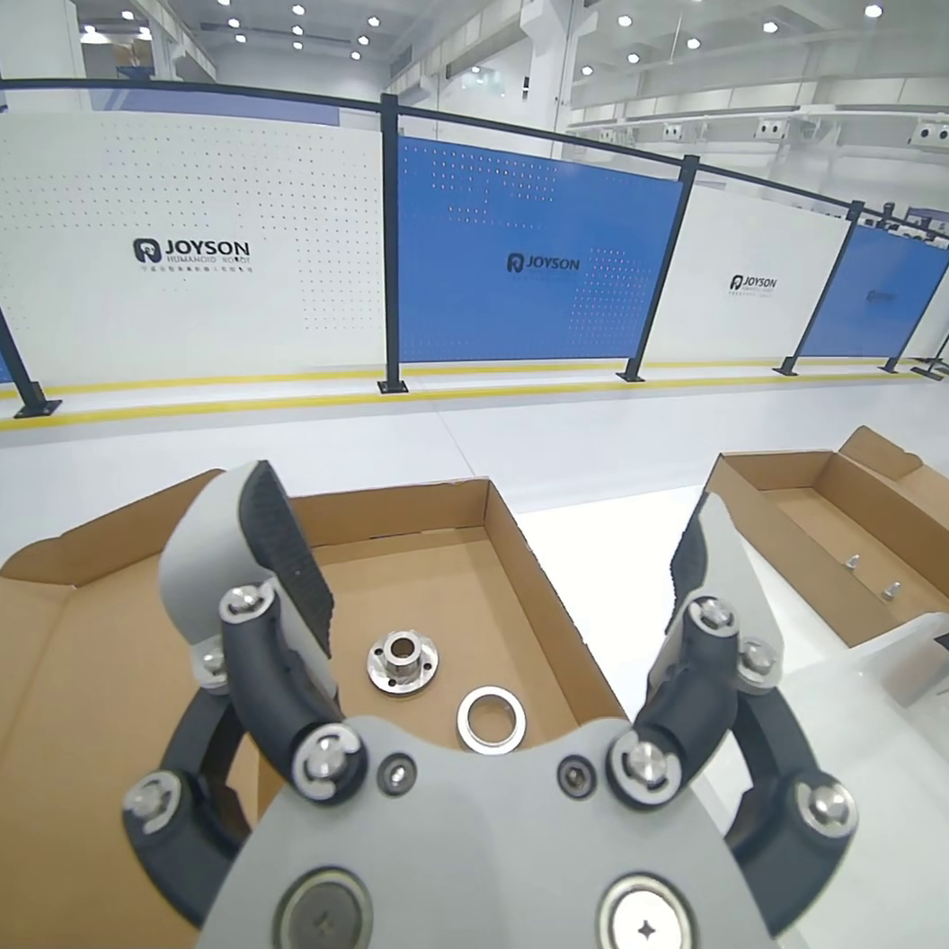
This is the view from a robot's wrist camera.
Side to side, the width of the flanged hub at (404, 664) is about 2 in.
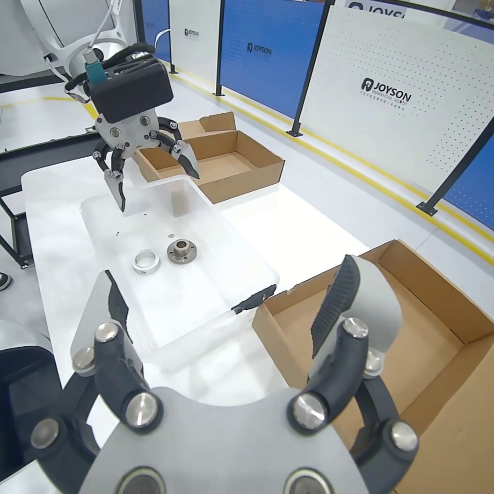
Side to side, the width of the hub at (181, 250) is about 2 in.
